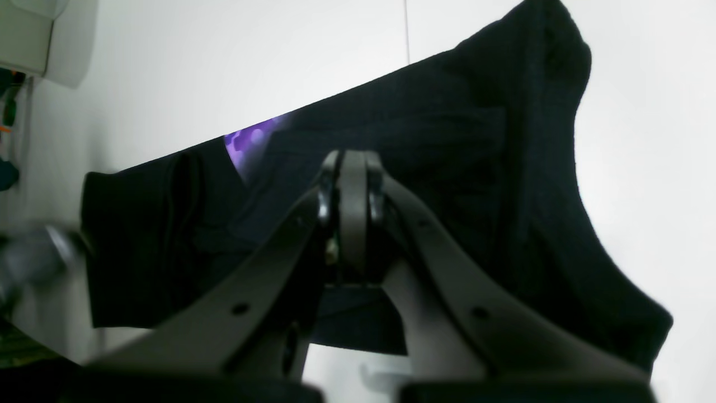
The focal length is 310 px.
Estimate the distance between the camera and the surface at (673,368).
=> 141 millimetres
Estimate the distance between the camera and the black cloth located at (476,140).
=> 164 millimetres
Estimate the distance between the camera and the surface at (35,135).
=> 487 millimetres
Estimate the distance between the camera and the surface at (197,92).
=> 302 millimetres
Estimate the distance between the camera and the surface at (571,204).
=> 154 millimetres
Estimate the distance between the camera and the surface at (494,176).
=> 162 millimetres
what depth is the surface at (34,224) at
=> 476 millimetres
